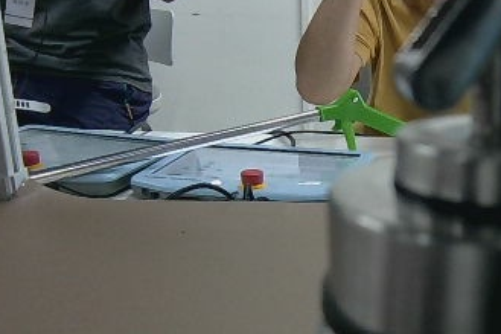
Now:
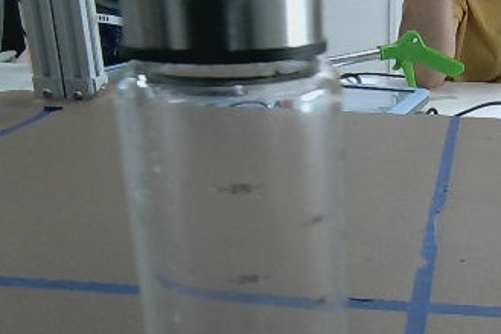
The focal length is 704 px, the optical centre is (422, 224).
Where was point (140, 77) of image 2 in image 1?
moved
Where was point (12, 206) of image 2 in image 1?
out of view
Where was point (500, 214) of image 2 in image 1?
out of view
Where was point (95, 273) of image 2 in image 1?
out of view
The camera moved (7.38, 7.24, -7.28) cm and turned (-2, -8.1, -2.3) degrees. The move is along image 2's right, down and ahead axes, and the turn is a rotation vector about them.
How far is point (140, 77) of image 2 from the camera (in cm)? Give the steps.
In image 1: it moved, so can't triangulate
Depth by eye ≈ 16.9 cm
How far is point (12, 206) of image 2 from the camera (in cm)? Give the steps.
In image 1: out of view, so can't triangulate
Depth by eye ≈ 47.3 cm
